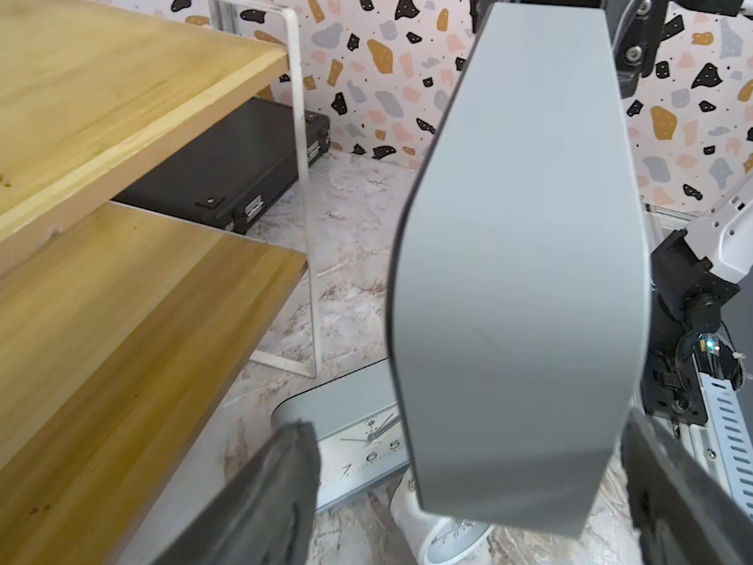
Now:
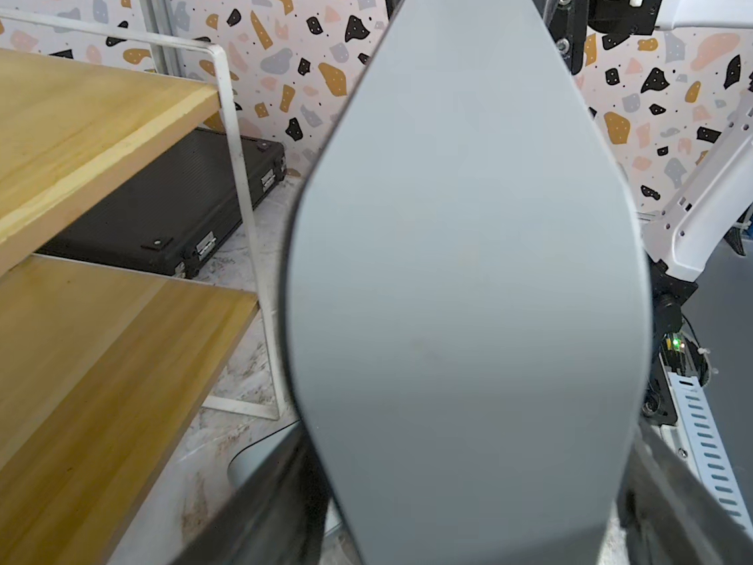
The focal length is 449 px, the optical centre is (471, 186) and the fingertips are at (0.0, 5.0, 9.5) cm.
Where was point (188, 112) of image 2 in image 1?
[261, 70]
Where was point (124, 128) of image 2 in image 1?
[205, 81]
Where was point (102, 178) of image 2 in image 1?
[187, 125]
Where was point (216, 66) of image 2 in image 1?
[285, 31]
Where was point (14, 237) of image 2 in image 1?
[115, 170]
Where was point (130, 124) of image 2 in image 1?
[210, 77]
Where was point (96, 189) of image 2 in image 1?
[182, 134]
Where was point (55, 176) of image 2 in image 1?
[147, 119]
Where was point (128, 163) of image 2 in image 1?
[208, 113]
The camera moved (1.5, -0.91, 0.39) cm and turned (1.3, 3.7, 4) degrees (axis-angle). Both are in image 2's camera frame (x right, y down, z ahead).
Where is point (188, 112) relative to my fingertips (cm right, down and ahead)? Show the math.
Same point in image 1: (261, 70)
Lens distortion: small
Corrected for the turn = (261, 70) rotated by (-1.3, -3.7, -4) degrees = (218, 93)
Disparity in x = 218 - 188 = 30 px
Pixels from centre = 218 - 471 = -253 px
Depth = (focal length × move right - pixels from centre × move ahead) / disparity = (449 × 1.5 - (-253) × 0.39) / 30 = (673.5 - (-98.67)) / 30 = 772.17 / 30 = 25.7 cm
Right of the camera ≈ -16.2 cm
Down from the camera ≈ -4.0 cm
From the fingertips = (right, down, depth) - fingertips = (-16.2, -4.0, 25.7) - (0.0, 5.0, 9.5) = (-16.2, -9.0, 16.2) cm
Would closing now pinch that exact spot? no
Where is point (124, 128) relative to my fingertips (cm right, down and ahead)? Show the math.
Same point in image 1: (205, 81)
Lens distortion: small
Corrected for the turn = (205, 81) rotated by (-1.3, -3.7, -4) degrees = (159, 108)
Disparity in x = 159 - 124 = 35 px
Pixels from centre = 159 - 471 = -312 px
Depth = (focal length × move right - pixels from centre × move ahead) / disparity = (449 × 1.5 - (-312) × 0.39) / 35 = (673.5 - (-121.68)) / 35 = 795.18 / 35 = 22.7 cm
Right of the camera = (x - centre x) × depth / focal length = (124 - 471) × 22.7 / 449 = -17.5 cm
Down from the camera = (y - centre y) × depth / focal length = (128 - 186) × 22.7 / 449 = -2.9 cm
From the fingertips = (right, down, depth) - fingertips = (-17.5, -2.9, 22.7) - (0.0, 5.0, 9.5) = (-17.5, -7.9, 13.2) cm
Would closing now pinch that exact spot? no
